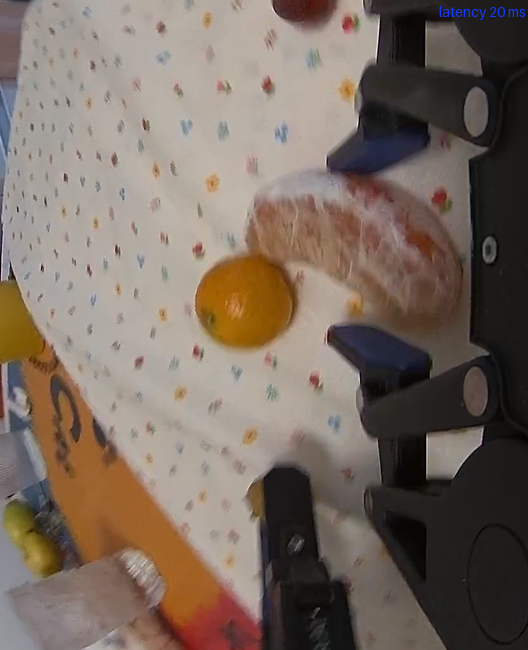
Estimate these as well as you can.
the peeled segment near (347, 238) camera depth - 15.3 centimeters.
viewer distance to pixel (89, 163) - 29.0 centimeters.
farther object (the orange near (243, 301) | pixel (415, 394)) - The orange near (243, 301).
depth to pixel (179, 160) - 22.3 centimeters.
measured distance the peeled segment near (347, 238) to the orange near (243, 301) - 4.9 centimeters.
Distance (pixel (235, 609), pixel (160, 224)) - 27.2 centimeters.
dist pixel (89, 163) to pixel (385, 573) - 29.9 centimeters.
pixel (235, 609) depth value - 30.4 centimeters.
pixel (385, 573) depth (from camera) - 19.7 centimeters.
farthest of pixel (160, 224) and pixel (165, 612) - Pixel (165, 612).
